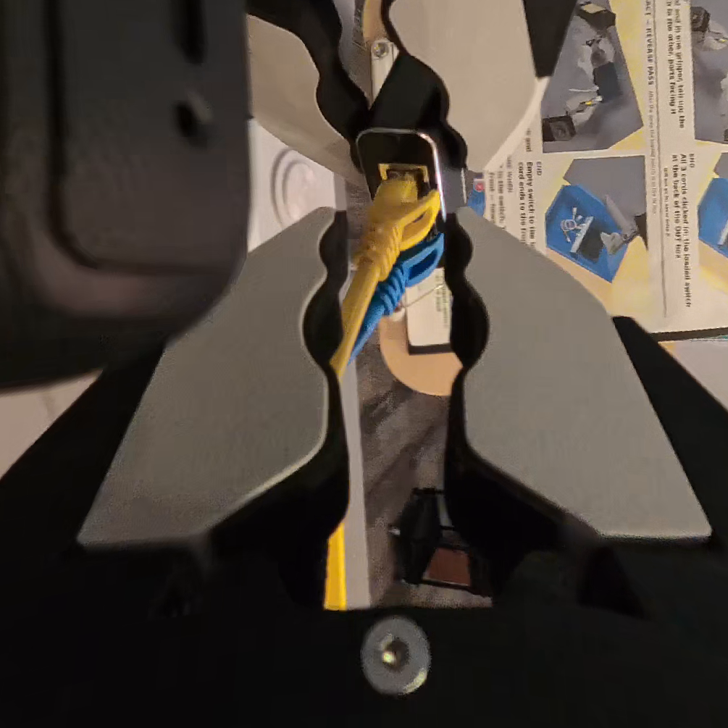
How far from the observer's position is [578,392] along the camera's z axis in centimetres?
8.2

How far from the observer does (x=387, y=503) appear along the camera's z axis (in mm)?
2750

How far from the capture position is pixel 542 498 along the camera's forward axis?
0.070m

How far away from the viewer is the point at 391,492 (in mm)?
2771

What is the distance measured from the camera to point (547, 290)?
0.098m

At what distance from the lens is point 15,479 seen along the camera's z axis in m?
0.077

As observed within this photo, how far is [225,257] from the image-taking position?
0.040 m

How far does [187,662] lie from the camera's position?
0.188 ft

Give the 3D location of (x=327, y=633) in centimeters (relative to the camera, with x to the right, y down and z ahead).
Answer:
(-0.3, 2.3, 5.8)

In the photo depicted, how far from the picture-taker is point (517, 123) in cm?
13.5

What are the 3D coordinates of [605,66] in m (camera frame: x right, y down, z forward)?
(0.188, -0.229, 0.398)
